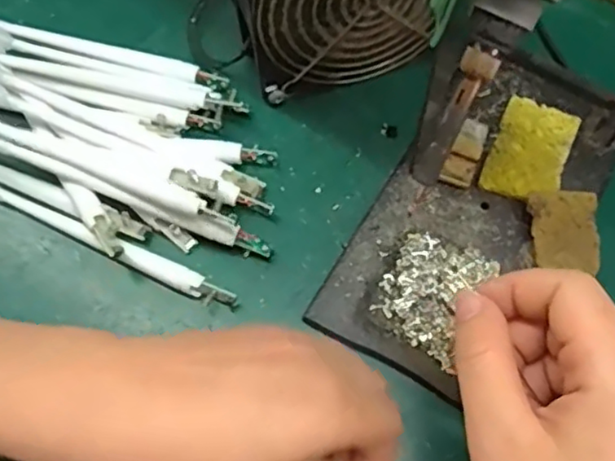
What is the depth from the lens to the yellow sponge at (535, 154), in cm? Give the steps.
Edge pixels: (544, 104), (511, 198)
Real size across the line of sight ~ 5.2 cm
Size in the image = sqrt((544 - 511)**2 + (198 - 104)**2) = 100 px
Focal length ~ 630 px
Distance = focal length * real size / size in the image = 630 * 5.2 / 100 = 32.8 cm
